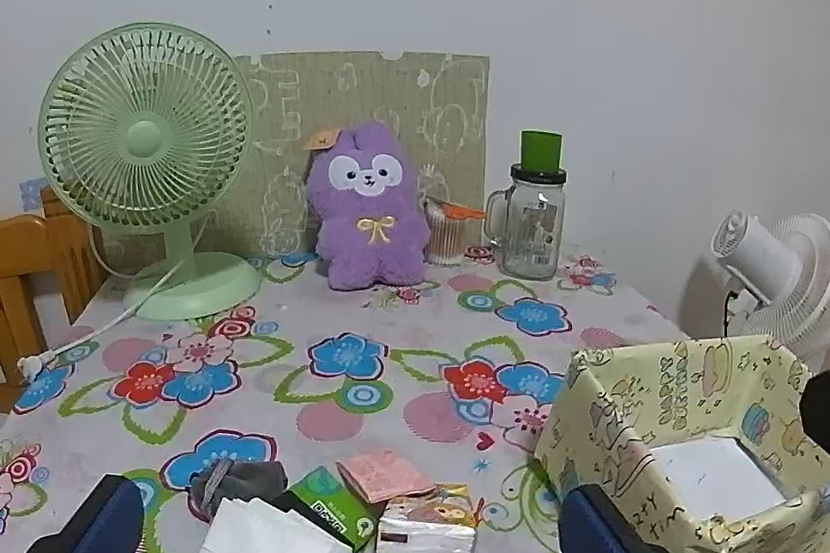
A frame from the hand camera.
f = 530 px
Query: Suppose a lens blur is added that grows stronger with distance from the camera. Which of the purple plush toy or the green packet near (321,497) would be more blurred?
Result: the purple plush toy
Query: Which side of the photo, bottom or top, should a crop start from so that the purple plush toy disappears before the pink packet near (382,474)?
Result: top
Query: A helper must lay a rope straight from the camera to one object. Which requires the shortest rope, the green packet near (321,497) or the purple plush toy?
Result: the green packet
